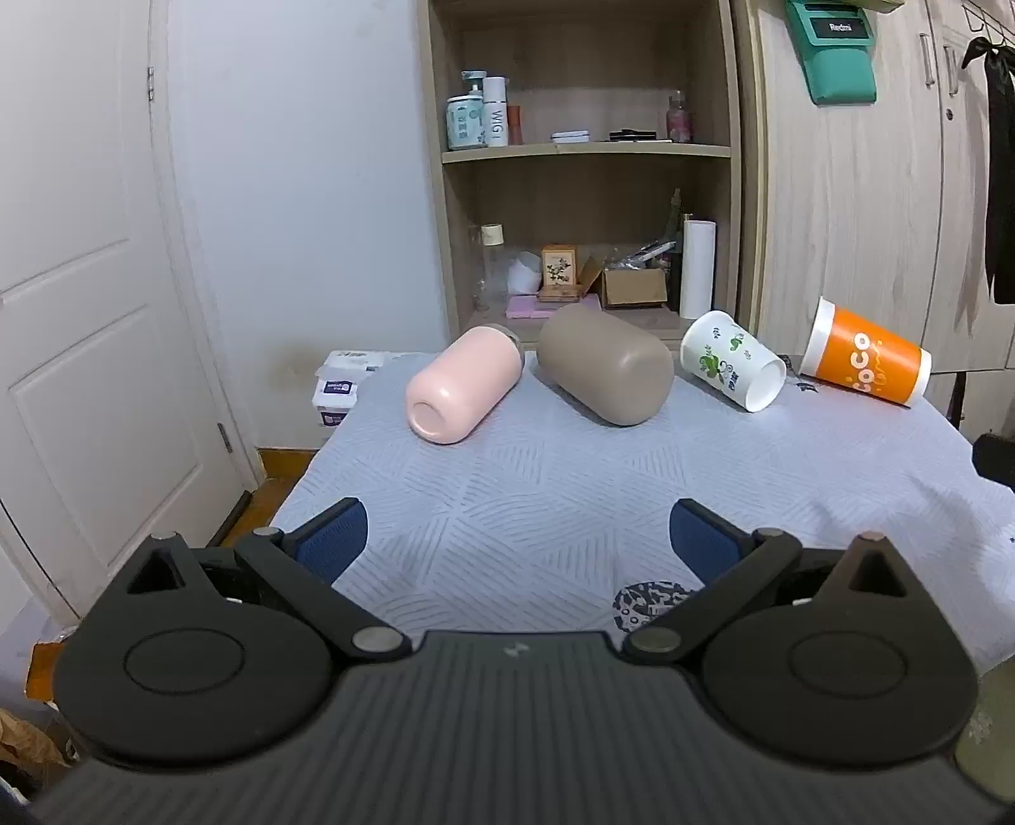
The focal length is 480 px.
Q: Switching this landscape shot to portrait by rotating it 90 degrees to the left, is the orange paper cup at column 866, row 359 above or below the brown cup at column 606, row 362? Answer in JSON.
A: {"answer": "above"}
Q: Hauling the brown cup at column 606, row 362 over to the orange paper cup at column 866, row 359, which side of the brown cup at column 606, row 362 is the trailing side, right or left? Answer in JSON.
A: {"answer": "left"}
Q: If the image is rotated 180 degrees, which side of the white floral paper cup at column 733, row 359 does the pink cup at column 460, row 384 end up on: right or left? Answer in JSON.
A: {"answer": "right"}
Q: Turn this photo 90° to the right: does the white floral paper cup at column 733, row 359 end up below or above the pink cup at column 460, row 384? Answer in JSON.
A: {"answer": "below"}
